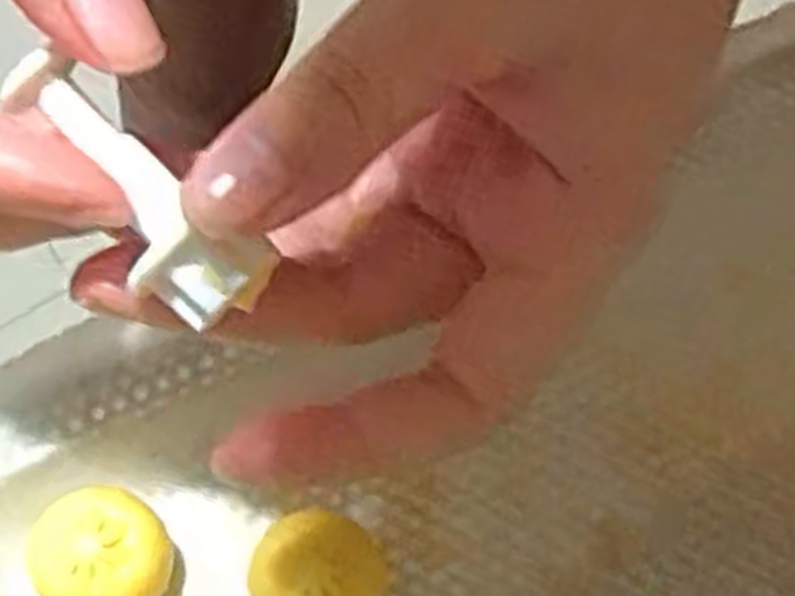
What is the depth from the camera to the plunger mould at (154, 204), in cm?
17.2
